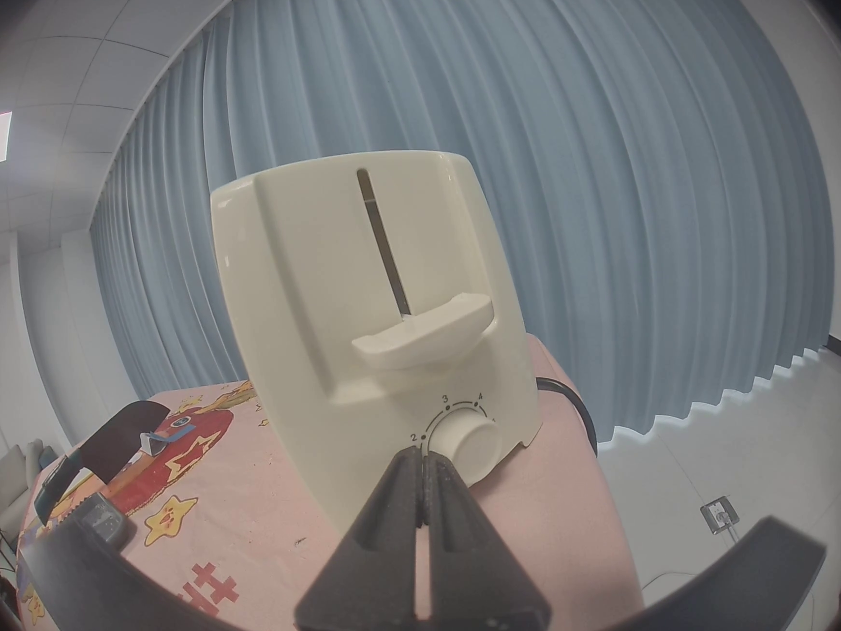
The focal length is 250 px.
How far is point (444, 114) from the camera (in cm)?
62.9
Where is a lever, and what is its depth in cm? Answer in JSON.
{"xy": [425, 333], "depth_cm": 7.4}
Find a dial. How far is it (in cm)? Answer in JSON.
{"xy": [467, 439], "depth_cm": 8.8}
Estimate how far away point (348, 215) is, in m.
0.078
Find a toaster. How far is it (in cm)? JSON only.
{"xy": [327, 272], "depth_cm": 7.5}
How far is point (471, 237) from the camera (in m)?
0.102
